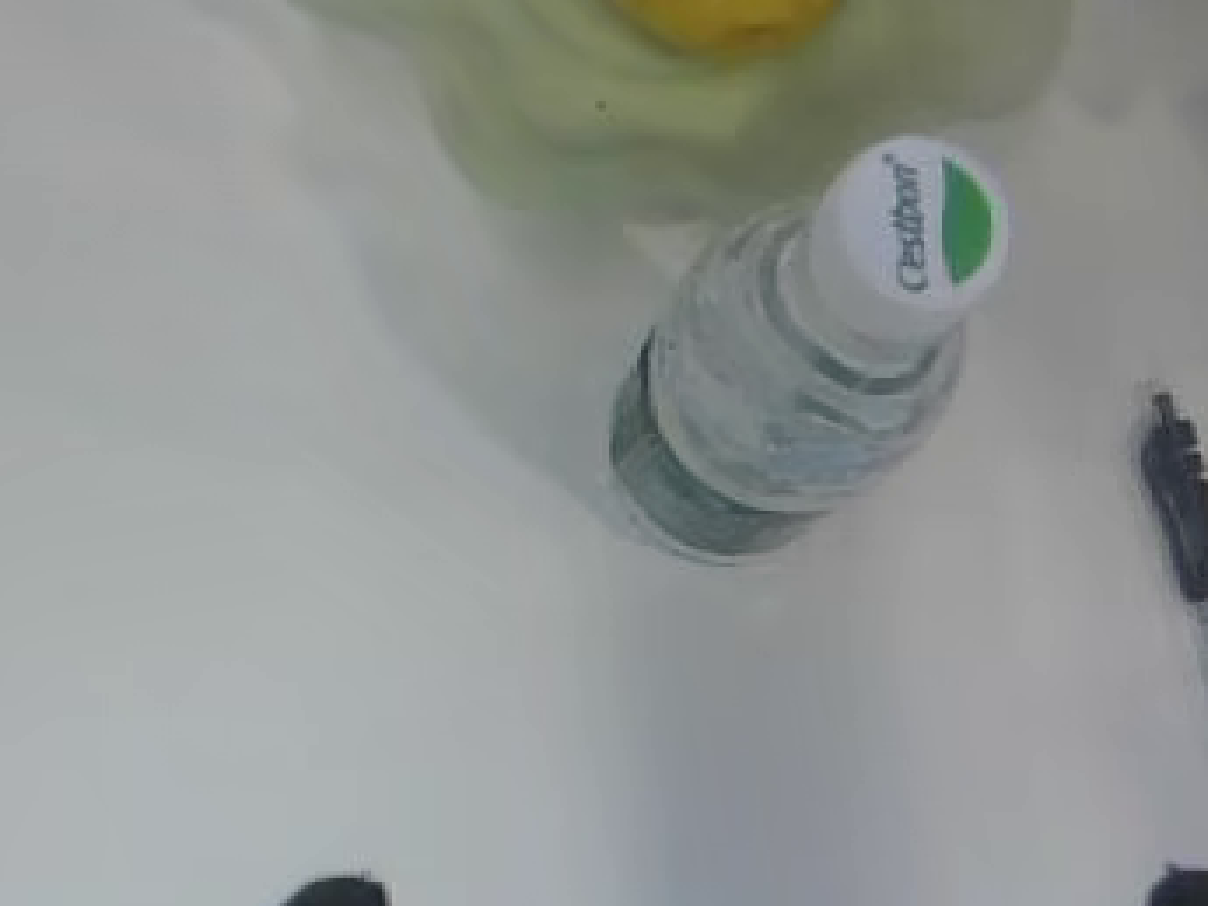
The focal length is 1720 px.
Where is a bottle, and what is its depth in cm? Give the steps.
Position in the image: (800, 365)
Edge pixels: (735, 229), (896, 463)
Size in the image = √((896 − 735)² + (463 − 229)²) = 284 px
Real size ≈ 5.6 cm
Depth = focal length × real size ÷ size in the image = 1720 × 5.6 ÷ 284 = 33.9 cm
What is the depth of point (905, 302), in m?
0.282
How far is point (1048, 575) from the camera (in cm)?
47.0
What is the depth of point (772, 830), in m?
0.441
